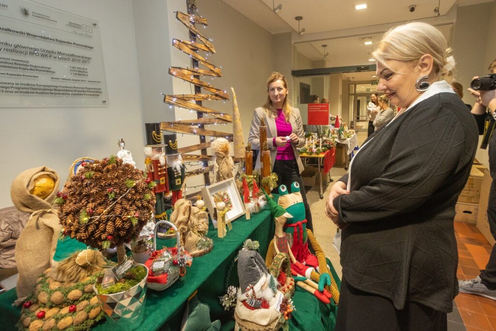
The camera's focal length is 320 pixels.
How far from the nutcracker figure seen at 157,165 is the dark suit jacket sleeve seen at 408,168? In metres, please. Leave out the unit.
1.10
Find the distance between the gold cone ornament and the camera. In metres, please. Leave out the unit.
2.17
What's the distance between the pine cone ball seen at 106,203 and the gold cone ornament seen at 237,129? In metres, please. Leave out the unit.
1.29
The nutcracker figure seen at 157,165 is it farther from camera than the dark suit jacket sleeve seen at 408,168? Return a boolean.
true
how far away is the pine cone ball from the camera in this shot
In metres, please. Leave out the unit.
0.98
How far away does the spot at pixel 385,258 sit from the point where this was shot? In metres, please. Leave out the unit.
1.14
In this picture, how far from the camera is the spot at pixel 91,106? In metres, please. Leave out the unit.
2.69
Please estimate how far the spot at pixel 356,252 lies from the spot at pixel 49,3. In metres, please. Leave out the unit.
2.65
